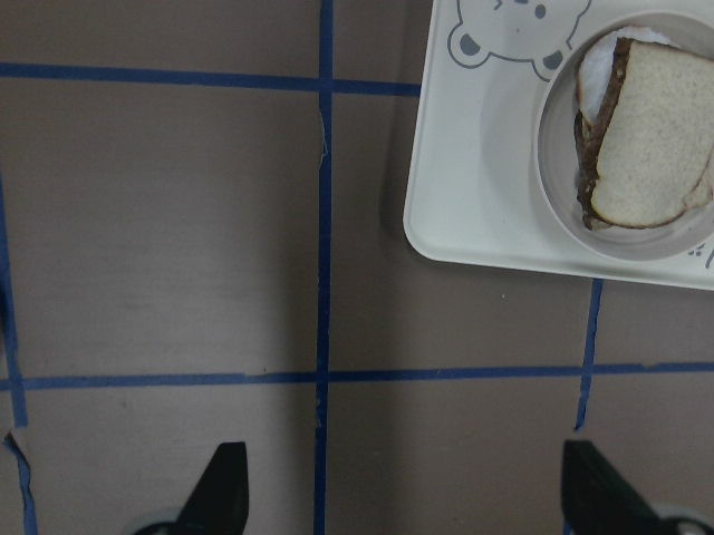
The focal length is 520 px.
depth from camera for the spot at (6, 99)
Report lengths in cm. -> 36.5 cm.
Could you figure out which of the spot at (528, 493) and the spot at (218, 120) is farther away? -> The spot at (528, 493).
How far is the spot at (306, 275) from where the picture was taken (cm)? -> 41.9 cm.
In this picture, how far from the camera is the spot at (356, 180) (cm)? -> 41.1 cm.
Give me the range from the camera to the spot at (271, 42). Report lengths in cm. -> 38.4 cm.
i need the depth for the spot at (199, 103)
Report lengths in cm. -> 38.4 cm.
